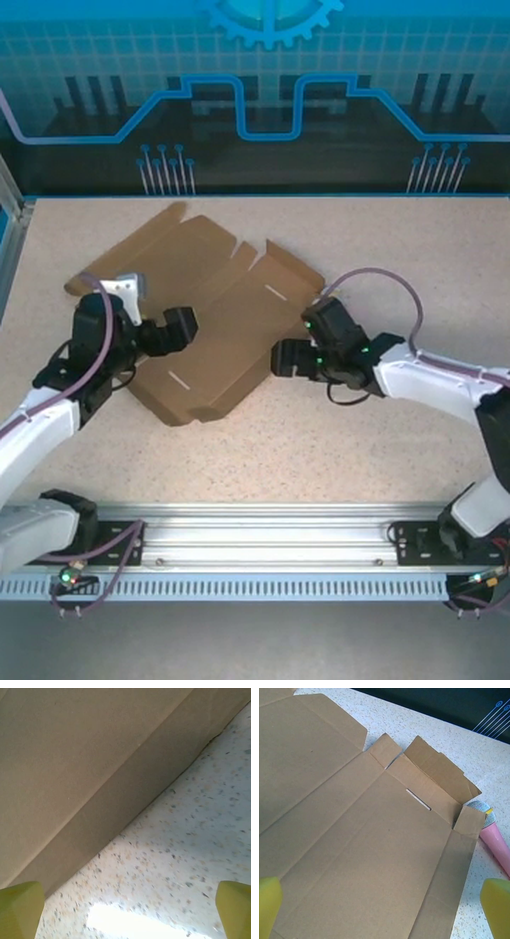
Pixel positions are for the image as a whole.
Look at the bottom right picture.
The distance separating the paper box at (342, 819) from the fingertips is 199 mm.
The TCP must translate sideways to align with the narrow slit at (418, 799), by 68 mm right.
The forward offset of the narrow slit at (418, 799) from the gripper's fingertips along the gripper's axis is 274 mm.
